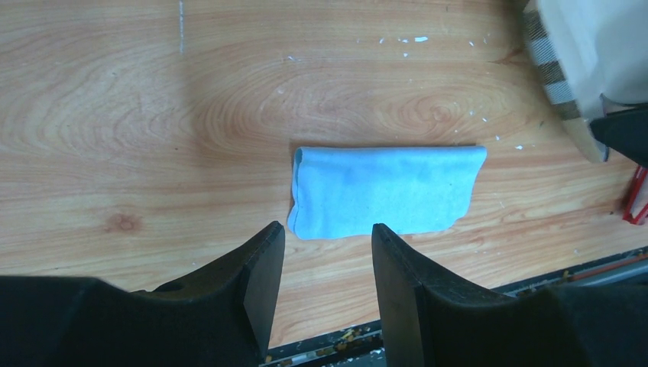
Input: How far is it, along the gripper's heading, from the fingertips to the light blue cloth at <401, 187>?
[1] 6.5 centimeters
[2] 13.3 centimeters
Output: 1
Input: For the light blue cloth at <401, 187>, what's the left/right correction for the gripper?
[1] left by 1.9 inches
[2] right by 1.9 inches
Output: 2
